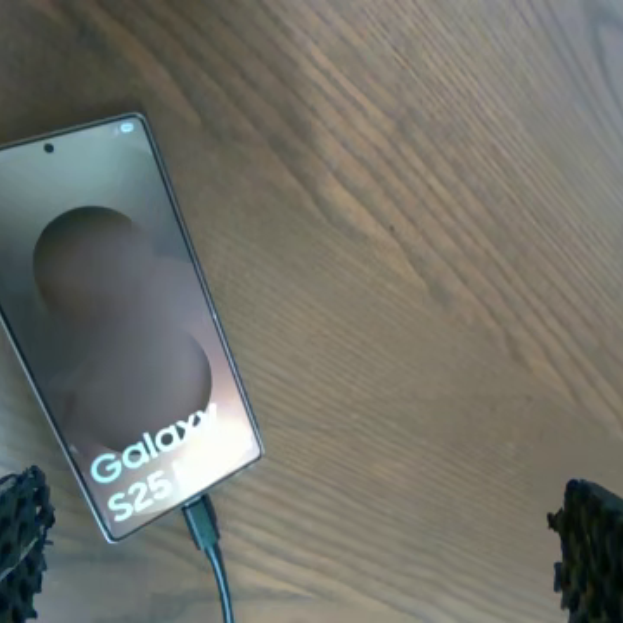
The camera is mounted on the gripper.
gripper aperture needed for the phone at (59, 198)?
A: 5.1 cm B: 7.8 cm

B: 7.8 cm

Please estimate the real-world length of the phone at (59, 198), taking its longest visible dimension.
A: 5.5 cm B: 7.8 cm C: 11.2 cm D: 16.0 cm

D: 16.0 cm

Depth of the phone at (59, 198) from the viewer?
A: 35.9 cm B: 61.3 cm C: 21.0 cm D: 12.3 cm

C: 21.0 cm

